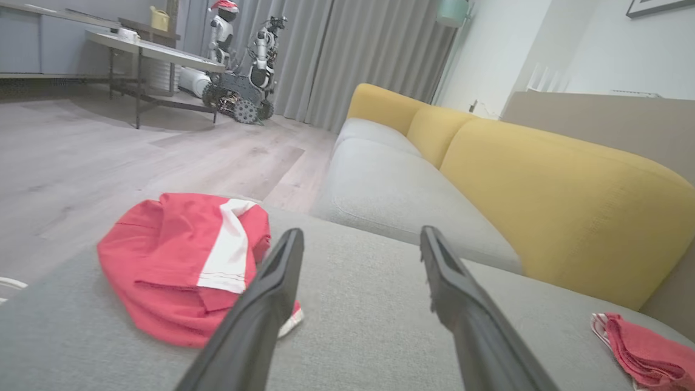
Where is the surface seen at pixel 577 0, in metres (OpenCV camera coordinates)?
(1.328, -1.130, 1.651)

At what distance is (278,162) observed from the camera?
200.8 centimetres

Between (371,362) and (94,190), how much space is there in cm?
125.7

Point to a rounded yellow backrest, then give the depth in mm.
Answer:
[566, 192], 765 mm

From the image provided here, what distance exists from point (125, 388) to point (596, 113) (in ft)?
5.123

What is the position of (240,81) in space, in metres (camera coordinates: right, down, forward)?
(-0.990, -1.063, 2.840)

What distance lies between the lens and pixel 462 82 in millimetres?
2748

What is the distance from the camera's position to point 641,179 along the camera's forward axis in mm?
638

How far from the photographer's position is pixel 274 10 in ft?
11.155

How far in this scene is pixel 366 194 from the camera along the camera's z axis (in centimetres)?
81.2

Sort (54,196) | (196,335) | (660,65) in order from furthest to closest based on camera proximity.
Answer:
(660,65) > (54,196) > (196,335)

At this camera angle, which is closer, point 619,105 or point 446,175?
point 619,105

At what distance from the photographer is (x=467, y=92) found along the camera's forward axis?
2.524 m

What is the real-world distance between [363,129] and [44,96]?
6.535 feet

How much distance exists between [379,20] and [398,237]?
340.9 cm

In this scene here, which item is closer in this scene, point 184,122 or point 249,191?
point 249,191

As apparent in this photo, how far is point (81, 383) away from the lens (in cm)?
20.2

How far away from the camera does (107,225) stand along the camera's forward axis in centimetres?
93.3
